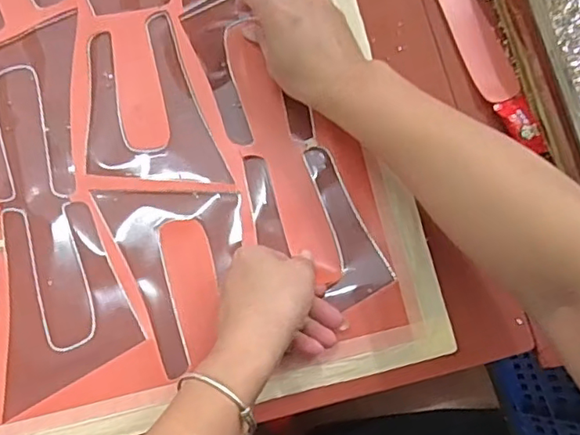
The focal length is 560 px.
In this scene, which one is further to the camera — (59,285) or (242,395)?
(59,285)

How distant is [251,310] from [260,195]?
122 mm

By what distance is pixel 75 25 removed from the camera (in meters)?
0.48

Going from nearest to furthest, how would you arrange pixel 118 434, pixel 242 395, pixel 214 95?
pixel 242 395, pixel 118 434, pixel 214 95

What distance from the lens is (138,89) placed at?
1.526ft

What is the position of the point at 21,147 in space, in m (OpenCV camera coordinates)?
(-0.218, -0.056, 0.450)

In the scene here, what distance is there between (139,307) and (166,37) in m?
0.23

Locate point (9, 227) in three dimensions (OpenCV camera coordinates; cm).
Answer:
(-22.0, 0.8, 43.3)

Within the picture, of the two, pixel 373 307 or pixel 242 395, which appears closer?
pixel 242 395

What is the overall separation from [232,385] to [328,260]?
14.3cm

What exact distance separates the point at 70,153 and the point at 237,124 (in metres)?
0.14

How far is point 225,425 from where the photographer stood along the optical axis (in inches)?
12.37

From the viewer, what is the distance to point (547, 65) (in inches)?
17.55

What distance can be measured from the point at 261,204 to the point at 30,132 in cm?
19.7

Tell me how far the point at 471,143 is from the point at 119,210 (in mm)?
264

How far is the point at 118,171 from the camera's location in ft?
1.47

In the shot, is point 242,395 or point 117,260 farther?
point 117,260

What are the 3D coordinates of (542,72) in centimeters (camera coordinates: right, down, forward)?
(19.6, -11.2, 45.2)

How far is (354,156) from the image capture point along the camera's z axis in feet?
1.49

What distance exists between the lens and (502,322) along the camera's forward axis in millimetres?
423

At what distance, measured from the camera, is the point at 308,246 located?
0.44m

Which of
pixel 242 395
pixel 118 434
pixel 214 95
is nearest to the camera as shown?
pixel 242 395

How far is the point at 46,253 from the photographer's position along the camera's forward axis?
1.412 feet
